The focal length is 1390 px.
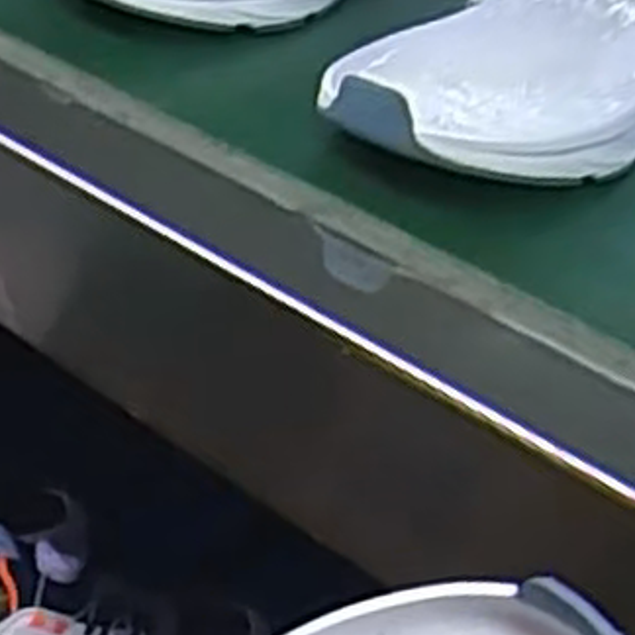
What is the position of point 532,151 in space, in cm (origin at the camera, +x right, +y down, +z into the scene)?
(6.4, -4.9, 42.9)

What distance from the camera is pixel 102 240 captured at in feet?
2.645

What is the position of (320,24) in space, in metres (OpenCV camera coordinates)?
(0.000, -0.113, 0.550)

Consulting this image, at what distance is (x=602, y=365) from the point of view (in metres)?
0.377

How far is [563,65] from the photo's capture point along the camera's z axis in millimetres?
497

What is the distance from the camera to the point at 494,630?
10.29 inches

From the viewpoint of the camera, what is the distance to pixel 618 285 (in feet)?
1.369

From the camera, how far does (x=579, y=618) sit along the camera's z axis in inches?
9.79

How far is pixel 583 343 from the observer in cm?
38.5

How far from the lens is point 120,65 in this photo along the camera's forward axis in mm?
528

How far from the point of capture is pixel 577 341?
1.263 feet

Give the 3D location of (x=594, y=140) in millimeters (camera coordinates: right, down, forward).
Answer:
(84, -54, 440)
